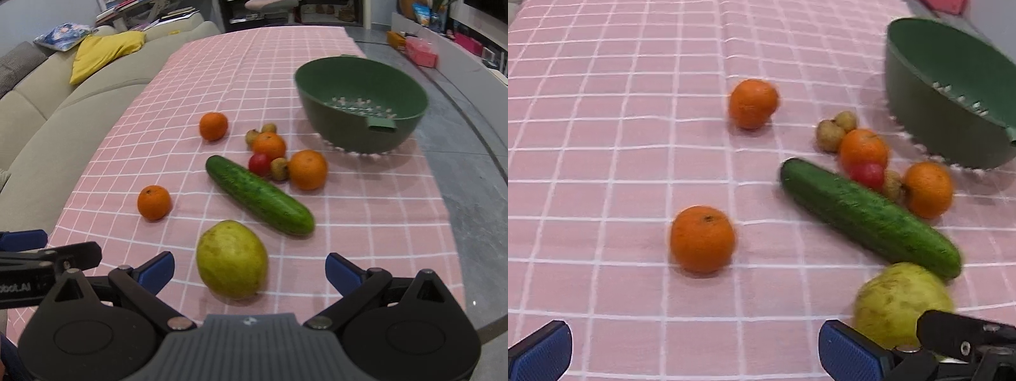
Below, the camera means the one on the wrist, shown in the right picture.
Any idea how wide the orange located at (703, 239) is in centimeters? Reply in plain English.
The true width of the orange located at (703, 239) is 4.4 cm.
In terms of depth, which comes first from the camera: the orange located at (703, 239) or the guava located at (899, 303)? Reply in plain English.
Of the two, the orange located at (703, 239) and the guava located at (899, 303), the one nearest the camera is the guava.
